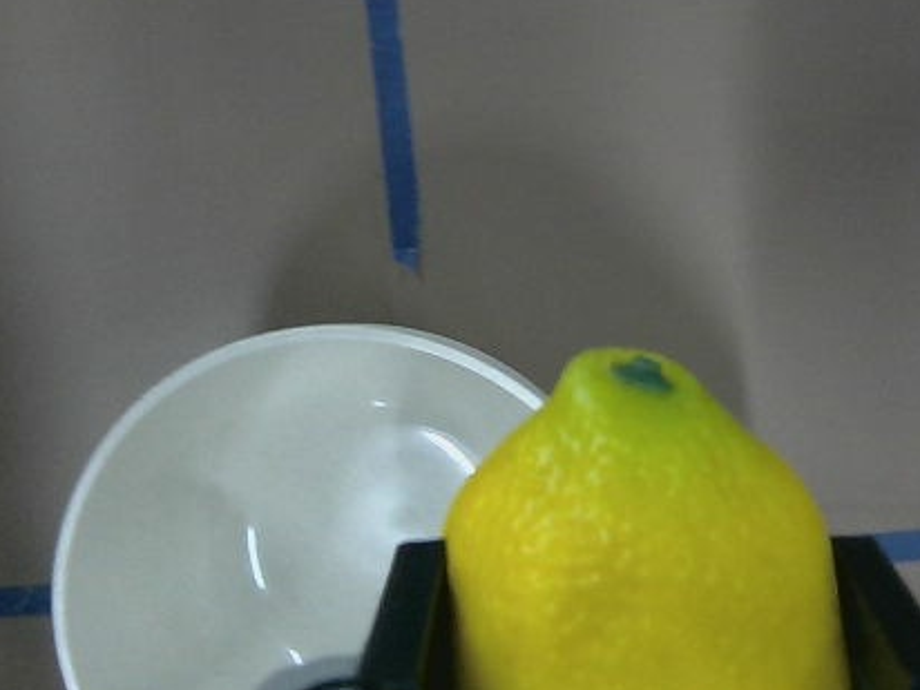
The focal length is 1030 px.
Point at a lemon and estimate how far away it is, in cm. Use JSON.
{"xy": [646, 586], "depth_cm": 12.7}
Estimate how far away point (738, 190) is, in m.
0.306
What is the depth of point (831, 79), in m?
0.301
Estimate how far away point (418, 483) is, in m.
0.321
